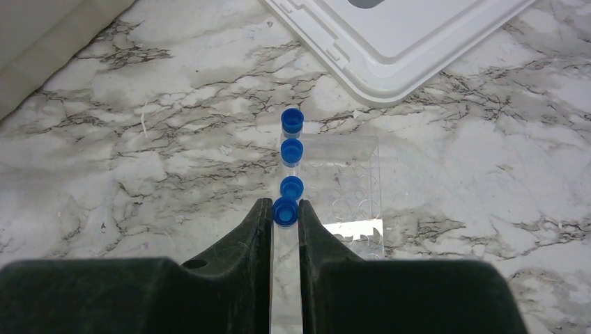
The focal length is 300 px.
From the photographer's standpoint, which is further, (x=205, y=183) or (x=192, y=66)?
(x=192, y=66)

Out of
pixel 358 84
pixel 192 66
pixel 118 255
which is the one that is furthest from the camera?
pixel 192 66

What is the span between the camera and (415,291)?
0.032 metres

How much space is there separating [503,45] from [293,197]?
293mm

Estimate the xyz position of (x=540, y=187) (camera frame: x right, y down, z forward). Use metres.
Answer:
(0.207, 0.016, 0.255)

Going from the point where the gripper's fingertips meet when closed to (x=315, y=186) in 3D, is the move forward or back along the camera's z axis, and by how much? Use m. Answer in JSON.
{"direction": "forward", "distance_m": 0.104}

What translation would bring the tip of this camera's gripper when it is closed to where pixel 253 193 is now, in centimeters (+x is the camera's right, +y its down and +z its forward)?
(-3.1, 0.2, 10.1)

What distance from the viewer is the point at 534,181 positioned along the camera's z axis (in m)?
0.257

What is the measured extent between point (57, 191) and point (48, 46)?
12.8 cm

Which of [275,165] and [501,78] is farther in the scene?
[501,78]

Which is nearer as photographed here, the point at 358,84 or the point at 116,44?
the point at 358,84

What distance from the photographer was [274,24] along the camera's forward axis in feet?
1.018

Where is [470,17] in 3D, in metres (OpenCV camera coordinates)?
(0.174, -0.153, 0.301)

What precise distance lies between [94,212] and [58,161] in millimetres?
60

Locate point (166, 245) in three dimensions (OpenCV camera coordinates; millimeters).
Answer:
(-103, 60, 236)

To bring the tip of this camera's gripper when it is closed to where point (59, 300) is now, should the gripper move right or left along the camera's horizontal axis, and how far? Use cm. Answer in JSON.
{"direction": "left", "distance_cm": 2.0}

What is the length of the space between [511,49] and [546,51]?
35mm

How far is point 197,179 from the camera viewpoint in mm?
254

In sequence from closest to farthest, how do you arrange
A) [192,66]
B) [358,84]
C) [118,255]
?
[118,255] < [358,84] < [192,66]

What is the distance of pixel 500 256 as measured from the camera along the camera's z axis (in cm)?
23.6

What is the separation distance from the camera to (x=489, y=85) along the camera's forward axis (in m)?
0.288

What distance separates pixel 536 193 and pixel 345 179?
163 mm

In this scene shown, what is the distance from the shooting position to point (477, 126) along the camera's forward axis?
273 millimetres

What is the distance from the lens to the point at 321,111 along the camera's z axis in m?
0.277

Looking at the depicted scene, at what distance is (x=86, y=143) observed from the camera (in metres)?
0.264

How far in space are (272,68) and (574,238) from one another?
295mm

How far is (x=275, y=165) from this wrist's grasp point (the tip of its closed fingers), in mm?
113
